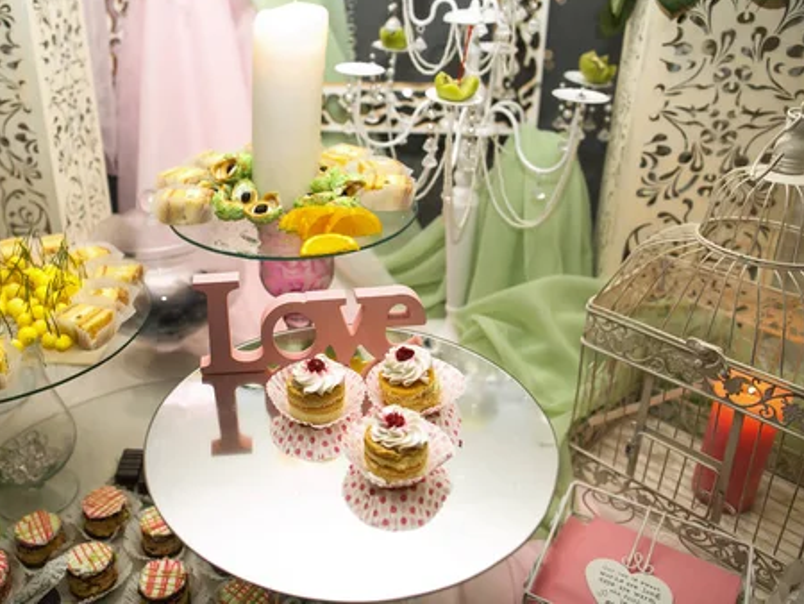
Measured along its longest side, the white pillar candle @ x=288, y=97 is about 19.7 cm.
The span of the red candle in lantern @ x=744, y=451 along its longest direction is 12.9 cm.
In reality, the red candle in lantern @ x=744, y=451 is 6.7 cm wide.
Between the red candle in lantern @ x=744, y=451 and the white pillar candle @ x=288, y=97, the distance is 57.7 cm.
The scene depth at the red candle in lantern @ x=744, y=451 is 100.3 cm.
